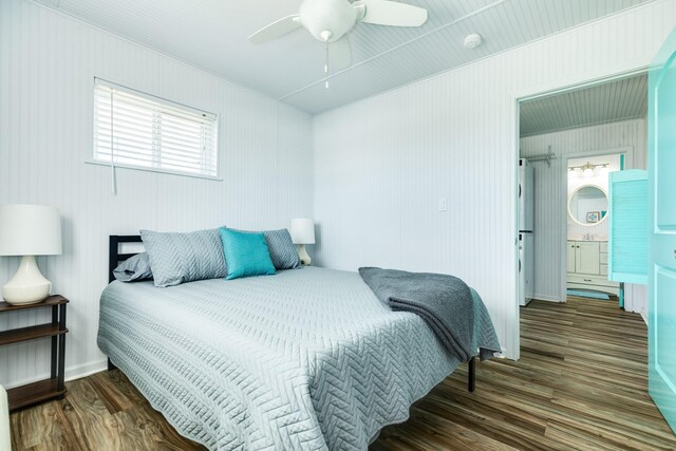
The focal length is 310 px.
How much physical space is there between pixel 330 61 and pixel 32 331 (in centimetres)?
286

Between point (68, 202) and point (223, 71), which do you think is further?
point (223, 71)

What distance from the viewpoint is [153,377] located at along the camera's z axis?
154cm

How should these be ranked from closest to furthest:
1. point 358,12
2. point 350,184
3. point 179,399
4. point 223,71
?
point 179,399, point 358,12, point 223,71, point 350,184

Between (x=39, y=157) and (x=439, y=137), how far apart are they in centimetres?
312

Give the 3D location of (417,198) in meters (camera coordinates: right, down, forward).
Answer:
(0.80, -0.28, 3.10)

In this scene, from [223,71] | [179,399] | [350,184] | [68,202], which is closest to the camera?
[179,399]

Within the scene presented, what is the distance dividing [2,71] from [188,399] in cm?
234

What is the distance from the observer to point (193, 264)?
225cm

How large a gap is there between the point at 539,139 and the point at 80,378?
240 inches

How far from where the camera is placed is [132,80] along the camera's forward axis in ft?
8.11

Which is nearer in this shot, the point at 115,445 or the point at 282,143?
the point at 115,445

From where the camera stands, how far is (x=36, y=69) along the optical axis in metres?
2.05

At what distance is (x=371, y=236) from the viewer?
345 centimetres

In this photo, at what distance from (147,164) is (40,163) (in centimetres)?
66

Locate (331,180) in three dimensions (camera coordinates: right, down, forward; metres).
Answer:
(-0.09, -0.57, 3.86)

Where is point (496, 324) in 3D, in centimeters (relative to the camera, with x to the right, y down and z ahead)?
(135, 84, 261)

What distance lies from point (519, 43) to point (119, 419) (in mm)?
3731

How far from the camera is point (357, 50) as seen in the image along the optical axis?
2.58m

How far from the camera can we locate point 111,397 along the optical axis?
1918mm

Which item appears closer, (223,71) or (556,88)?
(556,88)

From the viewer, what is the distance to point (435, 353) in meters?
1.53

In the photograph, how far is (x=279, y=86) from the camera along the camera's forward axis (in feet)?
10.6
